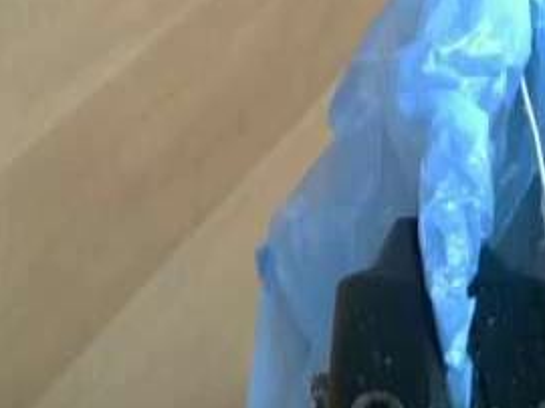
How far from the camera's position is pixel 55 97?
586 millimetres

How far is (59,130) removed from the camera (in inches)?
22.49

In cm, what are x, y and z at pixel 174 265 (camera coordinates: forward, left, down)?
(51.4, 7.2, 3.6)

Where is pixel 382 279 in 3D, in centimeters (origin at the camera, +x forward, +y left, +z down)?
(11.8, -2.0, 1.0)

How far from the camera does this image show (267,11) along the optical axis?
2.089ft

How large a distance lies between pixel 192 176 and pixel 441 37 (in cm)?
43.5

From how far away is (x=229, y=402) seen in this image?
1.537 ft

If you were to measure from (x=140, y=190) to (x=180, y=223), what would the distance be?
0.131 feet

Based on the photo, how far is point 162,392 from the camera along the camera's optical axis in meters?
0.472

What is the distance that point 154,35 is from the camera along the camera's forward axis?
619 millimetres

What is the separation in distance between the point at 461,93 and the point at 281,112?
46.4 cm

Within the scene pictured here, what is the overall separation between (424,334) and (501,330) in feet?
0.047

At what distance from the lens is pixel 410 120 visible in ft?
0.418

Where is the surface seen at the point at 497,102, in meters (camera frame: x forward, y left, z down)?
(0.124, -0.044, -0.015)

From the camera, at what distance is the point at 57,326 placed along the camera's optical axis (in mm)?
494

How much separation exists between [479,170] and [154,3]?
55.7 cm

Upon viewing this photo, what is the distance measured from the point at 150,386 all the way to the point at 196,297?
60mm

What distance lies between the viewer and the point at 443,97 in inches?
4.81
